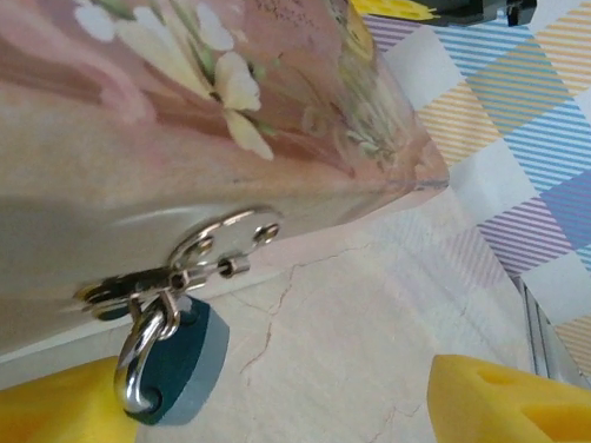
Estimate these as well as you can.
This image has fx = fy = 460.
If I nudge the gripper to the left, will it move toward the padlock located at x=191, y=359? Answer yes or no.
yes
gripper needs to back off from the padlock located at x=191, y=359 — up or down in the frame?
down
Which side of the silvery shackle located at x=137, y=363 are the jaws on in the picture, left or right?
right
